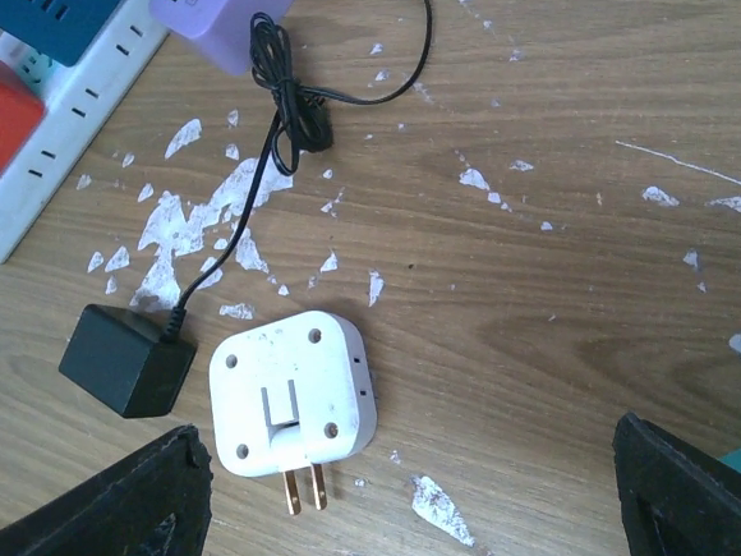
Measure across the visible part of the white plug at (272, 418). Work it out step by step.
Real size ~ 6.6 cm
Edge pixels: (215, 430), (373, 398)
Size in the image = sqrt((373 - 215)**2 + (430 - 398)**2) = 161 px
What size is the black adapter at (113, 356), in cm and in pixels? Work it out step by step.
Real size ~ 5.3 cm
Edge pixels: (72, 338), (181, 388)
Size in the image = sqrt((181 - 72)**2 + (388 - 338)**2) = 120 px
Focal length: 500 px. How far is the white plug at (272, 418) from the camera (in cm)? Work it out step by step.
Depth = focal length * real size / size in the image = 500 * 6.6 / 161 = 20.5 cm
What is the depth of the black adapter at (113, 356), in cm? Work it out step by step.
Depth = focal length * real size / size in the image = 500 * 5.3 / 120 = 22.1 cm
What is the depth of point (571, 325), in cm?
17.6
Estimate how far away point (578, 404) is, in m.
0.17
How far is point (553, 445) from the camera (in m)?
0.17
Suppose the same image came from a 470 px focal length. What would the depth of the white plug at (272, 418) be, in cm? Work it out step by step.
Depth = focal length * real size / size in the image = 470 * 6.6 / 161 = 19.3 cm
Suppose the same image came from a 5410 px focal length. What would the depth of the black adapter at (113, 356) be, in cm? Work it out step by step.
Depth = focal length * real size / size in the image = 5410 * 5.3 / 120 = 238.9 cm
